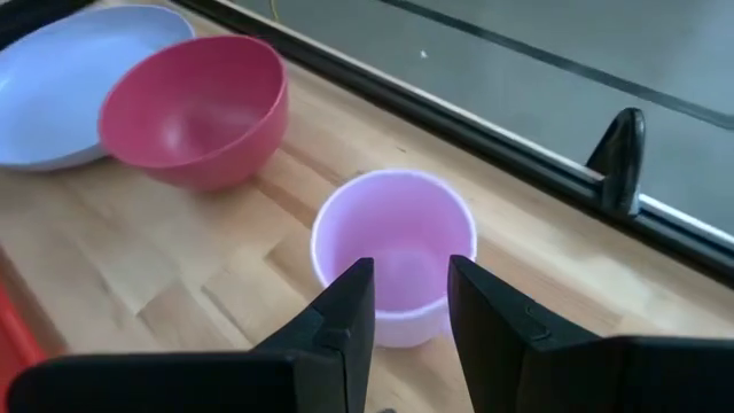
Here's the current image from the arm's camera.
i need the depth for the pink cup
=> 0.241m.
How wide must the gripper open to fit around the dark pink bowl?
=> 0.147m.
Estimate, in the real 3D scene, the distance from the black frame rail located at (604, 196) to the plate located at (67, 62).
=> 0.600m.
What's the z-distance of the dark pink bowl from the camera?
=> 0.350m.
